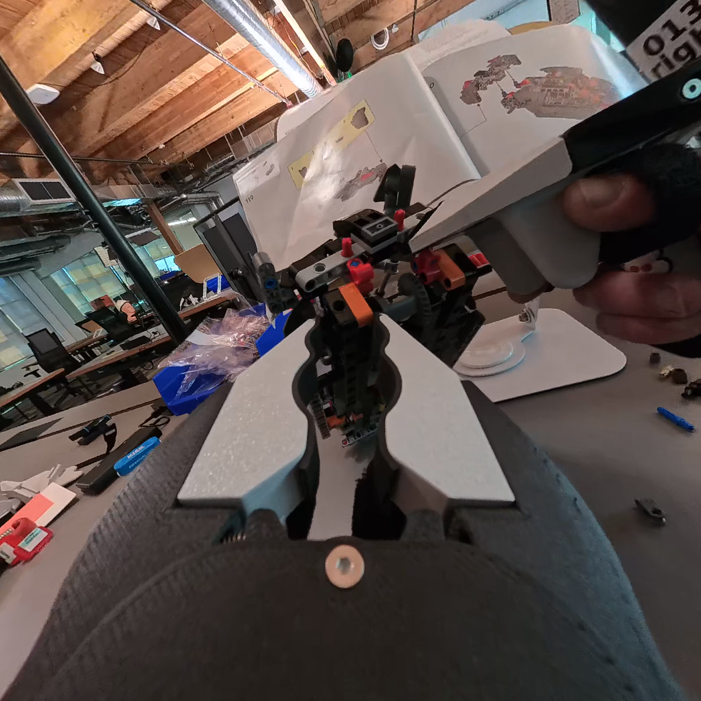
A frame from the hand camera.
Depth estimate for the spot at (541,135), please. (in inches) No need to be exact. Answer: Roughly 10 in.
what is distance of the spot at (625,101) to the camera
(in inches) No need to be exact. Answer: Around 4 in.
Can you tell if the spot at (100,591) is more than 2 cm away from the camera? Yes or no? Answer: yes
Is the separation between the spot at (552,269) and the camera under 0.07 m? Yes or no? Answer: no
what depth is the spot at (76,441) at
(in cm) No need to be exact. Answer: Somewhere near 76 cm.
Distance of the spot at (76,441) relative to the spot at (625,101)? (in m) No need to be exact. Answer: Around 1.06 m, point to point.
